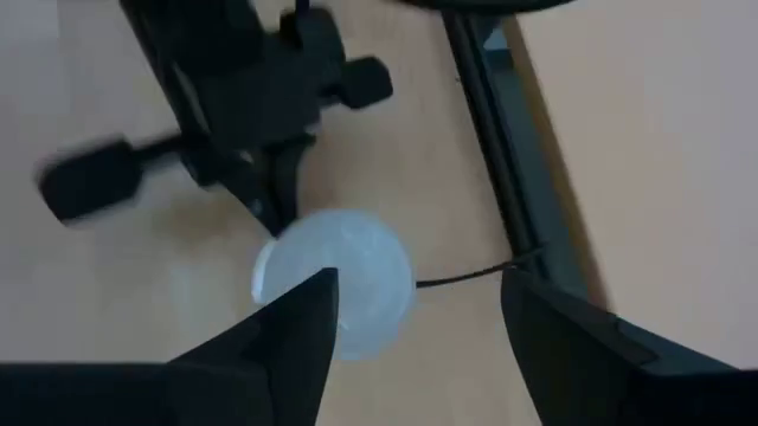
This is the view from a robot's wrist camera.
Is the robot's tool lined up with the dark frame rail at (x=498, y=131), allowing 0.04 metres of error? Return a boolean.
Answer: False
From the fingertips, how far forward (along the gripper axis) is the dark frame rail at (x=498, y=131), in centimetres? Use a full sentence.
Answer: Looking down the gripper's axis, the fingertips are behind the dark frame rail at (x=498, y=131) by 21.5 centimetres.
